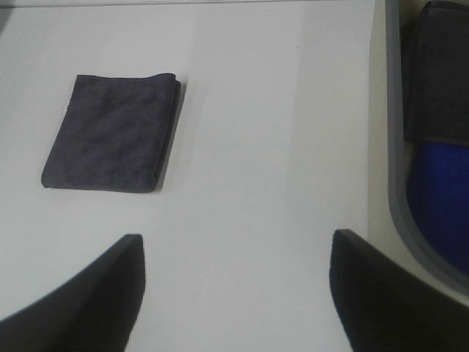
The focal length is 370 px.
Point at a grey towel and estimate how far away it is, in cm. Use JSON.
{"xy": [110, 147], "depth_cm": 45.4}
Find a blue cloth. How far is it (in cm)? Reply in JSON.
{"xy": [438, 177], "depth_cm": 37.7}
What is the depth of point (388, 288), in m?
0.083
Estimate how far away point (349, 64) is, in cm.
46.6
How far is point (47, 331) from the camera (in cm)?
6.6
